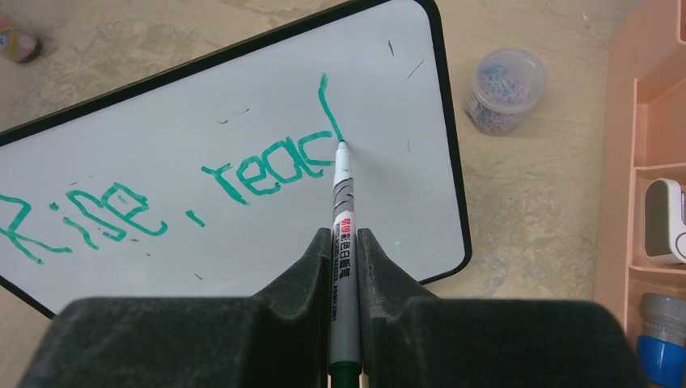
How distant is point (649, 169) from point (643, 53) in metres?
0.101

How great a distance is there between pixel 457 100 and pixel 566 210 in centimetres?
14.5

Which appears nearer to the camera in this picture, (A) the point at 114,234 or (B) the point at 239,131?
(B) the point at 239,131

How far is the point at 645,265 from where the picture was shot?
26.5 cm

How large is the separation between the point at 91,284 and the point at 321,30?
218 millimetres

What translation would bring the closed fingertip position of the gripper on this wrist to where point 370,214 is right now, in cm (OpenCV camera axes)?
(1.5, -0.6, 8.1)

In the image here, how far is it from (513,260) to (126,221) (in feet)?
0.971

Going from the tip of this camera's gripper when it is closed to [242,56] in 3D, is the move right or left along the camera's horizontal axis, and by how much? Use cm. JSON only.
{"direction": "left", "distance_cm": 5.0}

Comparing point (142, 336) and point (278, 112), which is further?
point (278, 112)

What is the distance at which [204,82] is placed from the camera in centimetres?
17.1

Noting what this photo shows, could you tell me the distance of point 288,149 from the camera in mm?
196

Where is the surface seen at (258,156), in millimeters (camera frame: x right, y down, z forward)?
(-51, -24, 196)

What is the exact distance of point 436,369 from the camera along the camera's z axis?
3.2cm

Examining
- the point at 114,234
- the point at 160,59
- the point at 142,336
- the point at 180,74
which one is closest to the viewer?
the point at 142,336

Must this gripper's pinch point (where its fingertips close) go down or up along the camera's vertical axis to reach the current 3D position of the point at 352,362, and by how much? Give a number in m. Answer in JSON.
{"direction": "down", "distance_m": 0.027}

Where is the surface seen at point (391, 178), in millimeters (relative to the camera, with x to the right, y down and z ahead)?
(26, -14, 218)

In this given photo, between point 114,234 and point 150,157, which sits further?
point 114,234

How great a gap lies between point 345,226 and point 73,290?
209 millimetres

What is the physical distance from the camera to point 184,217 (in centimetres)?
21.2

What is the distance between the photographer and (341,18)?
16.5 centimetres

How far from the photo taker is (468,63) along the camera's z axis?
0.361m

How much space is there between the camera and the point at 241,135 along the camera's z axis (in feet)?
0.617

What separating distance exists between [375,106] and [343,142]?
0.087 feet

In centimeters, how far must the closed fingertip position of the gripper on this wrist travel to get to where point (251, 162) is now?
8.1

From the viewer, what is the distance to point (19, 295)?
226 mm

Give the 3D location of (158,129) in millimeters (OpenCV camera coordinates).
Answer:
(-98, -36, 180)

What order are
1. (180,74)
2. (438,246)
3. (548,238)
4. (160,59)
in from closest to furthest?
(180,74) < (438,246) < (548,238) < (160,59)
